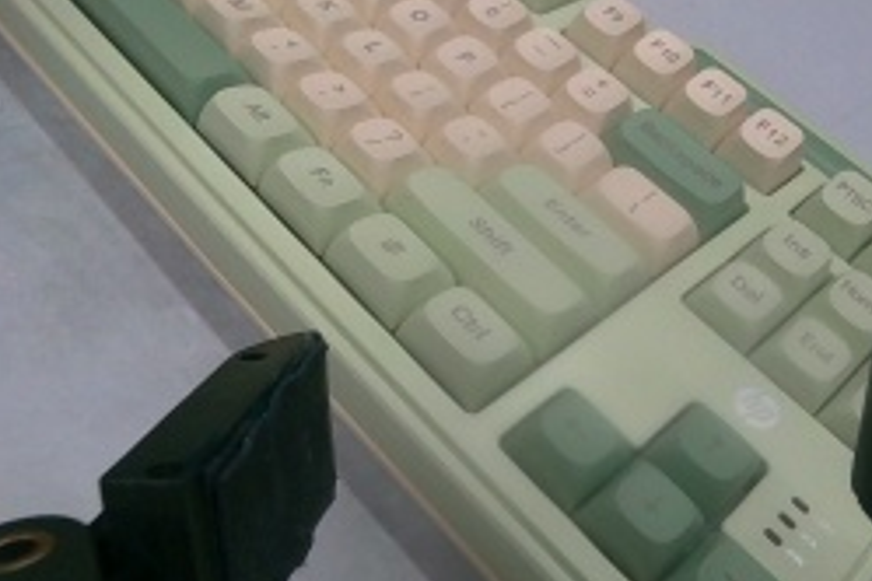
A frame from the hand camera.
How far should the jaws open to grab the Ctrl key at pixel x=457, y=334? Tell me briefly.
Best guess: 22 millimeters.
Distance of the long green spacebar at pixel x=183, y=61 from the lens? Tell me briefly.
Roughly 171 millimeters.
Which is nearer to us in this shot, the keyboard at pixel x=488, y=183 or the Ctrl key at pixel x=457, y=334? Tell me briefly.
The Ctrl key is nearer the lens.
